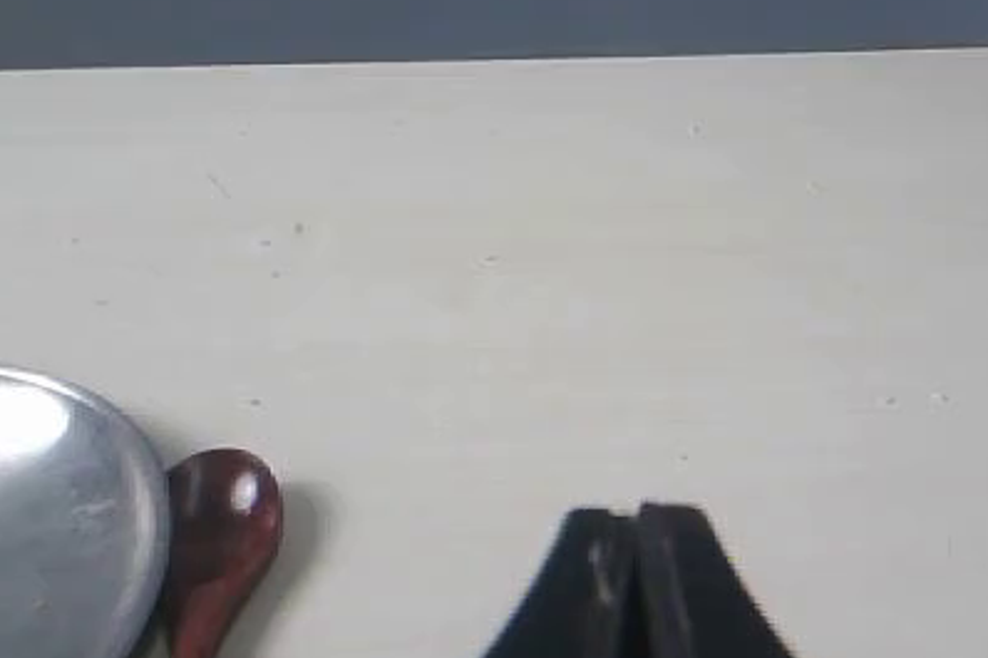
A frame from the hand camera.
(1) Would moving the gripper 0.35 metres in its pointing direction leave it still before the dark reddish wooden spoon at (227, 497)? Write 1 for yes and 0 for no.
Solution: 0
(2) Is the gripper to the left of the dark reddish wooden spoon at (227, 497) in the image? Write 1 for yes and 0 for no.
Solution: 0
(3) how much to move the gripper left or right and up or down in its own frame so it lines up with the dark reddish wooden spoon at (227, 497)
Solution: left: 0.119 metres; down: 0.117 metres
